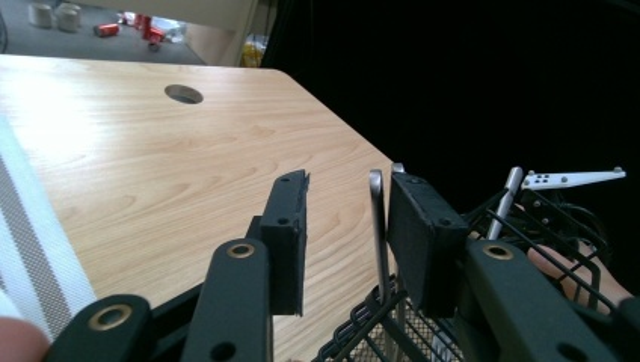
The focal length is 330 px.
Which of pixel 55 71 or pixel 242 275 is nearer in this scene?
pixel 242 275

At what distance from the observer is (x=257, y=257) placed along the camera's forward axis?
0.066m

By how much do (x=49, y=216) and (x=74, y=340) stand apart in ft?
0.805

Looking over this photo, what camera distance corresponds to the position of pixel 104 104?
35.7 cm

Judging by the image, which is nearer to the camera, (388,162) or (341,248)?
(341,248)

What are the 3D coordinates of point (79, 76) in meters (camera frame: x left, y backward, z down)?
(0.279, -0.378, -0.122)

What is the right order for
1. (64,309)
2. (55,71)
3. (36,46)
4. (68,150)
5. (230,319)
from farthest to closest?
(36,46) → (55,71) → (68,150) → (64,309) → (230,319)

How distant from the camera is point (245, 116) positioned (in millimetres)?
459

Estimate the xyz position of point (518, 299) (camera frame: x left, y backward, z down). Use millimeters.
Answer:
(-34, -55, 20)

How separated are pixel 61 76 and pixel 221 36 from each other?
1.782m

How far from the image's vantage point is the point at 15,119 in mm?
291

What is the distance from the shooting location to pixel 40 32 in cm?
162.3

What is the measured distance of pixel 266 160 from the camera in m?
0.399

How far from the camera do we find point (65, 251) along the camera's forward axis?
0.221 m

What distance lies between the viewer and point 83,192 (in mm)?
263

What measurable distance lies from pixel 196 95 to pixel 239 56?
5.311 feet

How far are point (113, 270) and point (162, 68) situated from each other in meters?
0.341
